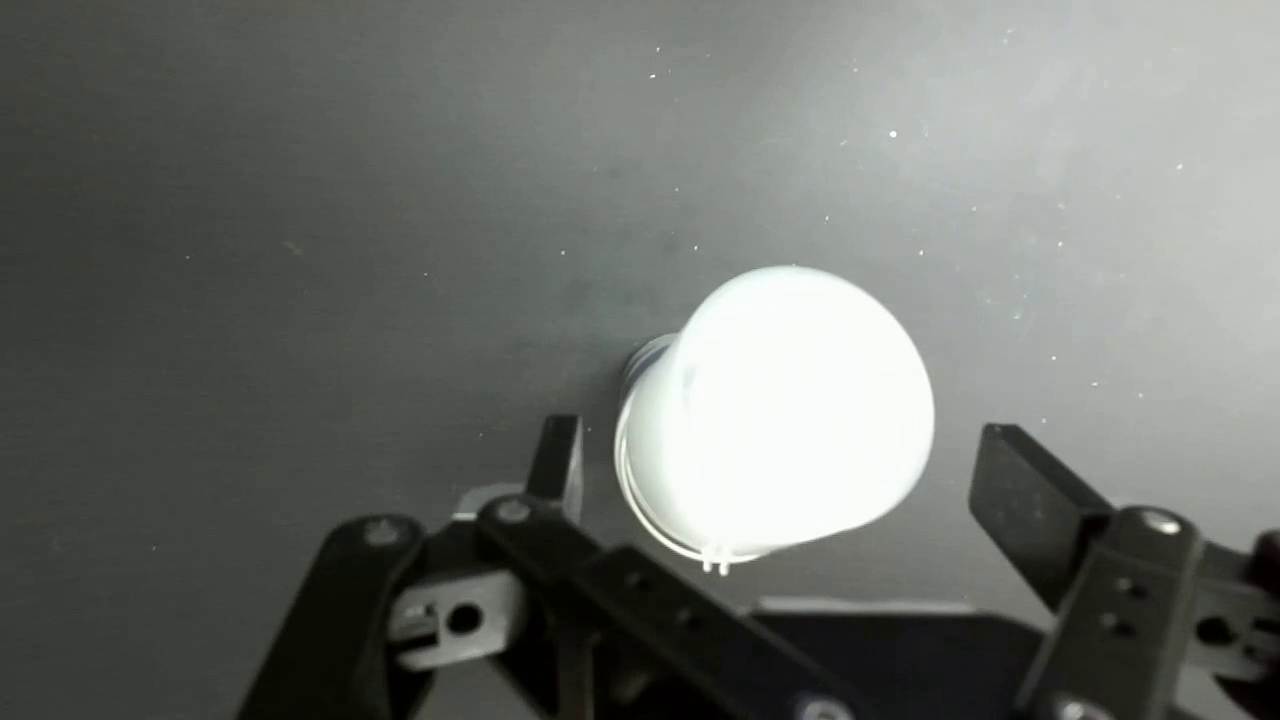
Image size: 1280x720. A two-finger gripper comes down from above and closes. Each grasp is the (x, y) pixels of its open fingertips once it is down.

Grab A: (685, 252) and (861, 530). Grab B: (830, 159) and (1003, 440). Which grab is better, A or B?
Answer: A

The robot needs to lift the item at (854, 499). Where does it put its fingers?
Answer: [[642, 287], [839, 548]]

